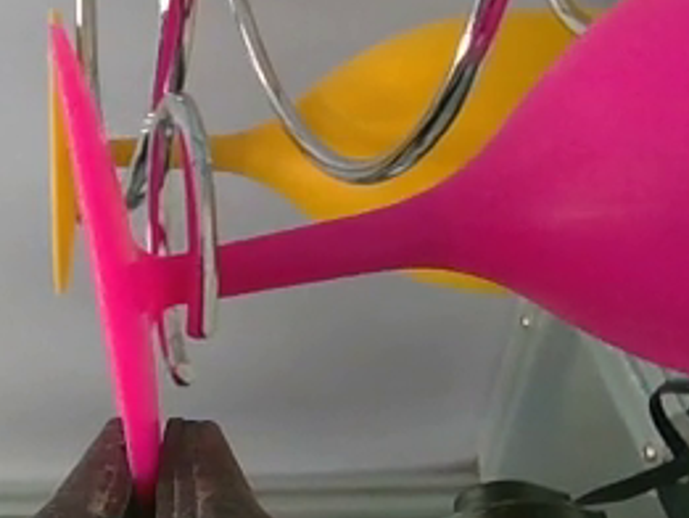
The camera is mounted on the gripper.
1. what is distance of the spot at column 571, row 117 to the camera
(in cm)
About 15.5cm
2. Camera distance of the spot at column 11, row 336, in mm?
About 614mm
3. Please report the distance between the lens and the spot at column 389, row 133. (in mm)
About 265mm
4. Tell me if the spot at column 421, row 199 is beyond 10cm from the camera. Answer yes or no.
Yes
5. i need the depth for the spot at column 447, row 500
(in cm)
About 73.8cm
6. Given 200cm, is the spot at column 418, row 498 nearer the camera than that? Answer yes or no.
Yes
